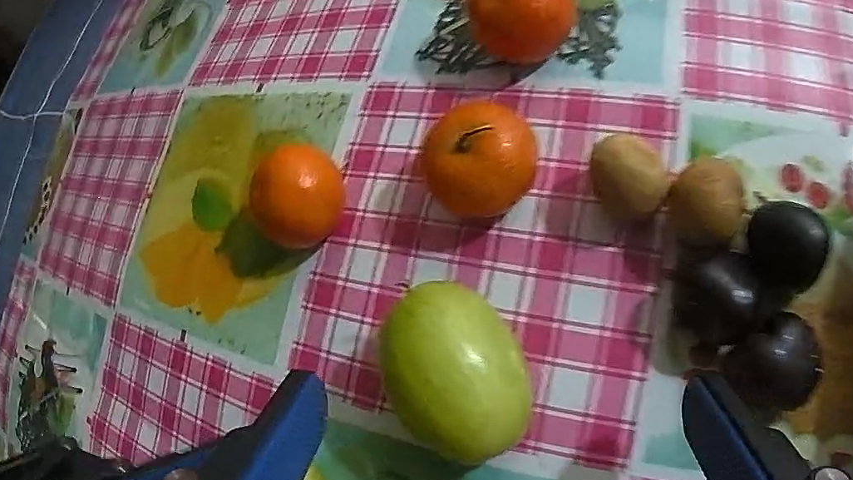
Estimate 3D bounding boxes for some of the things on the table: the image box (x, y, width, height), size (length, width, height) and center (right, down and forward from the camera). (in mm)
1. black plum: [747, 200, 84, 93], [22, 22, 24], [99, 4, 118] mm
2. black plum: [673, 249, 99, 97], [25, 24, 20], [79, 17, 124] mm

